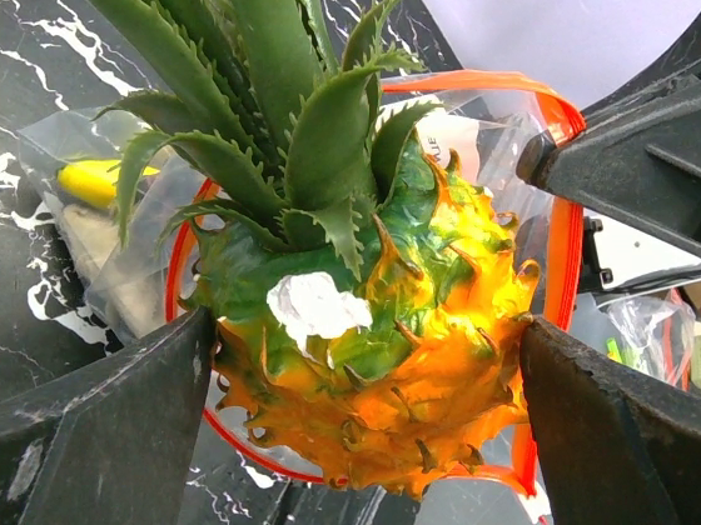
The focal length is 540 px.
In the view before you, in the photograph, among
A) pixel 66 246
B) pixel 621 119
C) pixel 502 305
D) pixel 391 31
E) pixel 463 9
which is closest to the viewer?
pixel 502 305

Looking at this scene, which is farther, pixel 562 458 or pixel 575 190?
pixel 575 190

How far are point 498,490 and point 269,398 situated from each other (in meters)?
0.505

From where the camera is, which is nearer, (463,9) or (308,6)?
(308,6)

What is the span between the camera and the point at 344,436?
0.128 meters

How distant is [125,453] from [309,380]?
39 millimetres

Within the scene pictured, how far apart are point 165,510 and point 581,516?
3.36 inches

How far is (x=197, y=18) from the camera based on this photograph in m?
0.104

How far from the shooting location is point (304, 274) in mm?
120

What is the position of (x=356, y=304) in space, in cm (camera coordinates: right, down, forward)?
(0.1, 0.9, 11.9)

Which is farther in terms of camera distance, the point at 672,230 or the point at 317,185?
the point at 672,230

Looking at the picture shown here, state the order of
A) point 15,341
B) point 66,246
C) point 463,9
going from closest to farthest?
point 15,341, point 66,246, point 463,9

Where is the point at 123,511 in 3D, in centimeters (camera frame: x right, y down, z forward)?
(-4.1, 4.5, 9.8)

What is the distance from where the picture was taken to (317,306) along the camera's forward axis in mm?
118

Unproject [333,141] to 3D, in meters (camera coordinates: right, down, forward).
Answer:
(-0.003, -0.025, 0.112)

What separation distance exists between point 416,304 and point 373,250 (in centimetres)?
1.6

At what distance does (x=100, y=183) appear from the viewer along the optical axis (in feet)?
0.982

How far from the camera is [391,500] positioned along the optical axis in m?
0.453

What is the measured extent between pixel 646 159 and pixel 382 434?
4.54 inches

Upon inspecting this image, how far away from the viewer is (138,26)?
0.325 ft

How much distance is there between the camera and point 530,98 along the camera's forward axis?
172 mm

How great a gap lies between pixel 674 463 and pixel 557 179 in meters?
0.101

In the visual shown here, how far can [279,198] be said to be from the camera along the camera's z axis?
0.406 feet
